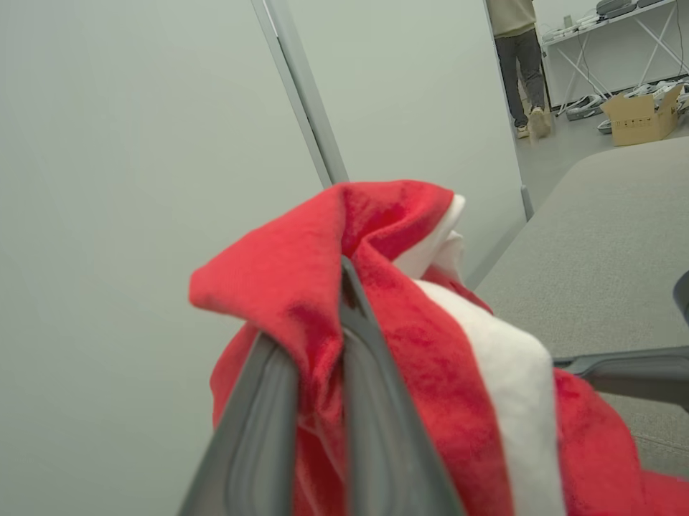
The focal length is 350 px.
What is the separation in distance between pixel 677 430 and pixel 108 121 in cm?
74.3

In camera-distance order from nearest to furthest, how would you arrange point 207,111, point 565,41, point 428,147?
point 207,111 < point 428,147 < point 565,41

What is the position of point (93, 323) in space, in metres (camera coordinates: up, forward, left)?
(-0.088, 0.429, 0.331)

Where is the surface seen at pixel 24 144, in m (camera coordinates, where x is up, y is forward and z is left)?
(0.134, 0.360, 0.375)

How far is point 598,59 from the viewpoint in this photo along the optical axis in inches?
121.86

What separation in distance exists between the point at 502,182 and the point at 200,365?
1209 mm

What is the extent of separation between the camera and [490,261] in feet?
4.075

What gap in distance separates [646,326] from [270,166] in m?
0.598

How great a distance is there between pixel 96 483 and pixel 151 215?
375mm

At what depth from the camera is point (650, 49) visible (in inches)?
113.15

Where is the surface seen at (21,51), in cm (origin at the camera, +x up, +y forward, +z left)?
(24.2, 34.9, 37.7)

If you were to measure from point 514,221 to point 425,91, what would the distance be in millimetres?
678

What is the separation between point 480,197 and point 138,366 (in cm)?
109.6

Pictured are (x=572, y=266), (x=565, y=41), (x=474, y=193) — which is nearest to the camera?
(x=572, y=266)

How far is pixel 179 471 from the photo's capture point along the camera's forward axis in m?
0.517

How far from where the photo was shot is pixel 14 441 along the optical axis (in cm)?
37.1

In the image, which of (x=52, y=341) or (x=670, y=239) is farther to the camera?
(x=670, y=239)

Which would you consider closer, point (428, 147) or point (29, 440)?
point (29, 440)

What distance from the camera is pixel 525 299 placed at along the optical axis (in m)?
0.606

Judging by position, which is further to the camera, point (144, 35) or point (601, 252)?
point (601, 252)

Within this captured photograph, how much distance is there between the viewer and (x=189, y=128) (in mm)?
509

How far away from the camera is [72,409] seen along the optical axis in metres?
0.415

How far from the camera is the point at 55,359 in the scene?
39.9 cm
